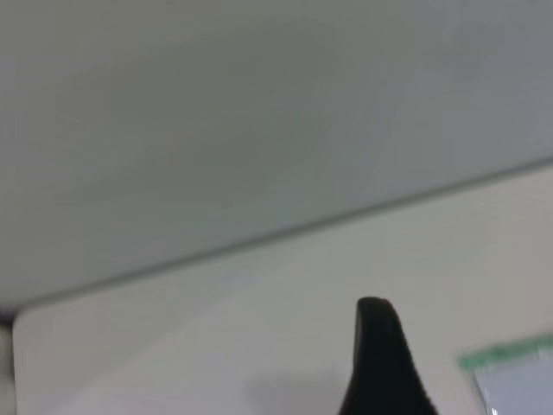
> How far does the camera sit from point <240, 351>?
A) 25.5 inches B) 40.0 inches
A
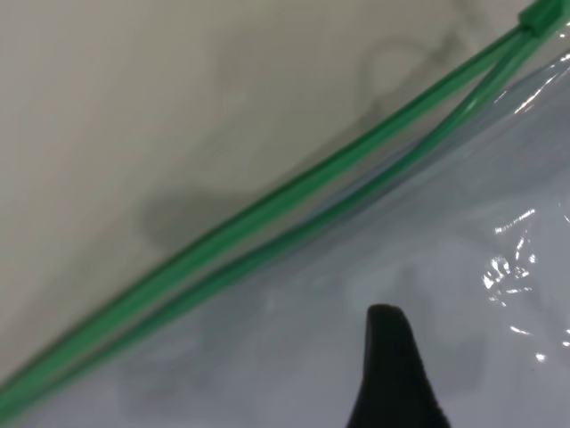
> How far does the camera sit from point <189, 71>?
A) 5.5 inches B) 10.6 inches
B
